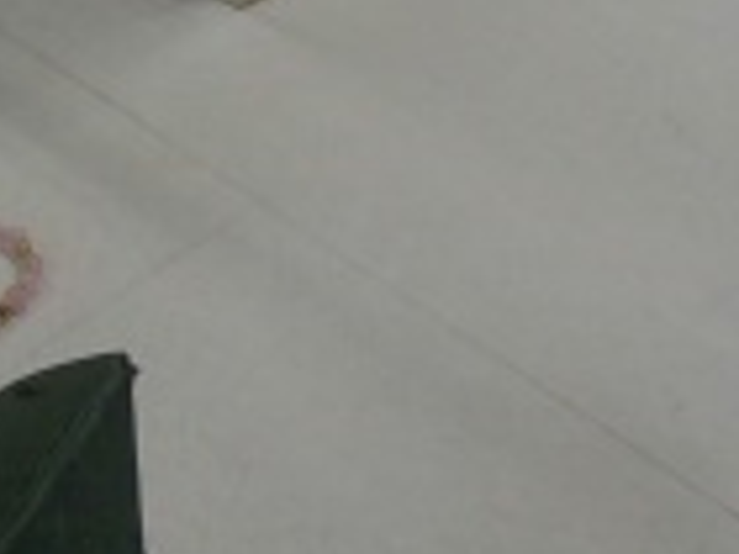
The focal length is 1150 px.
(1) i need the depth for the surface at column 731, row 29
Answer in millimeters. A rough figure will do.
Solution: 294 mm
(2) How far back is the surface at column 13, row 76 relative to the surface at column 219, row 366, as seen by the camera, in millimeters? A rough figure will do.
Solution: 56 mm
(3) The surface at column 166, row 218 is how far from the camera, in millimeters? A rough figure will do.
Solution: 232 mm
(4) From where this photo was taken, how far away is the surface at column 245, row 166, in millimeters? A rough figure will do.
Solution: 245 mm
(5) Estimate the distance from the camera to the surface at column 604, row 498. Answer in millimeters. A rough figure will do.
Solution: 190 mm
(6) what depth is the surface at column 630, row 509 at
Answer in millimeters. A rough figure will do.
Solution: 189 mm
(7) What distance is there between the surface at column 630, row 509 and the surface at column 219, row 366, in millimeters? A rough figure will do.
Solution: 76 mm
